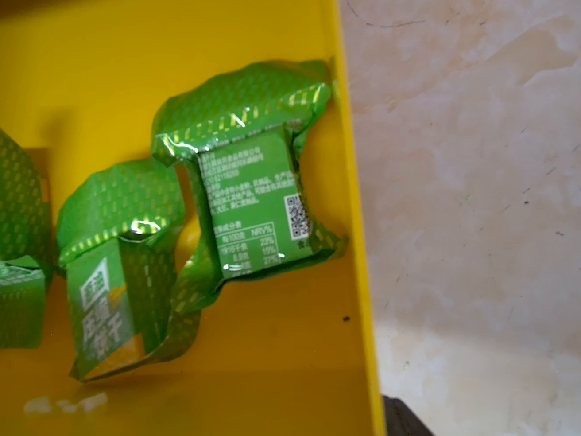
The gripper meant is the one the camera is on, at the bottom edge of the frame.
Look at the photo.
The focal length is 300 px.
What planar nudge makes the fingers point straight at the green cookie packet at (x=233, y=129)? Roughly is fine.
1 in to the left and 3 in up to line up with the green cookie packet at (x=233, y=129).
